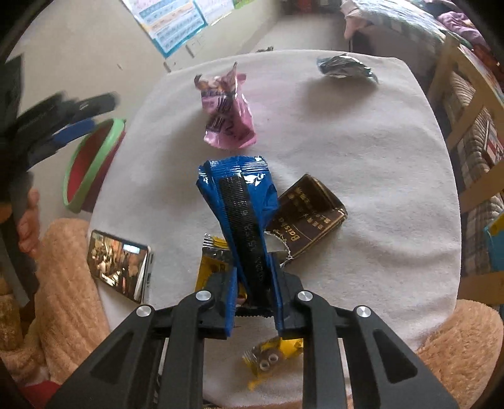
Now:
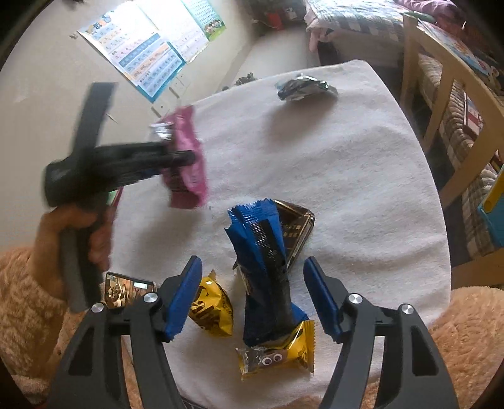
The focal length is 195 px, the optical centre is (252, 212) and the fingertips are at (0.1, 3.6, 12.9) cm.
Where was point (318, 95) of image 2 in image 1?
[359, 79]
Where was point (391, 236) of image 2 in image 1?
[418, 234]
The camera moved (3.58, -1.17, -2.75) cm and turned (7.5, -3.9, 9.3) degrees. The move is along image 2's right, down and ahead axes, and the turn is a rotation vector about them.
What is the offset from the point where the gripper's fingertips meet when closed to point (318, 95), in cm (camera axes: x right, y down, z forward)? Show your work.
In image 1: (359, 79)
Lens distortion: too large to triangulate
Estimated depth: about 24.5 cm
Right of the camera: about 10.0 cm
Down from the camera: about -18.0 cm
From the fingertips = (right, down, depth) - fingertips = (10.0, -18.0, 24.5) - (0.1, 3.6, 12.9) = (9.9, -21.6, 11.6) cm
Would closing now pinch that exact spot? no
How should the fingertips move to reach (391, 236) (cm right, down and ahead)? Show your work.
In image 1: (418, 234)
Lens distortion: too large to triangulate
Estimated depth: about 14.6 cm
Right of the camera: about 12.9 cm
Down from the camera: about 2.2 cm
From the fingertips = (right, down, depth) - fingertips = (12.9, 2.2, 14.6) - (0.1, 3.6, 12.9) = (12.8, -1.4, 1.7) cm
Would closing now pinch that exact spot? no
